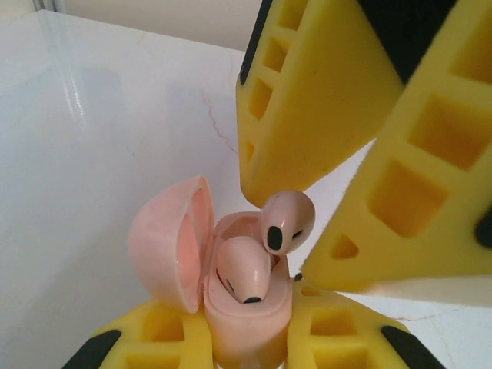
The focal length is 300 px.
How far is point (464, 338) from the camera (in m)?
0.193
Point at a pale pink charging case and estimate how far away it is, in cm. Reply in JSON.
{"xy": [174, 241], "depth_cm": 6.0}
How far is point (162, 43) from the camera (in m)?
0.509
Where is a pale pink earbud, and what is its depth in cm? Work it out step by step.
Pixel: (243, 259)
Opposite edges: (244, 236), (244, 303)
Apparent size = 303 - 236 = 67 px
True size ≈ 1.5 cm
Depth = focal length × true size / apparent size = 300 × 1.5 / 67 = 6.7 cm
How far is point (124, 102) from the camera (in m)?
0.352
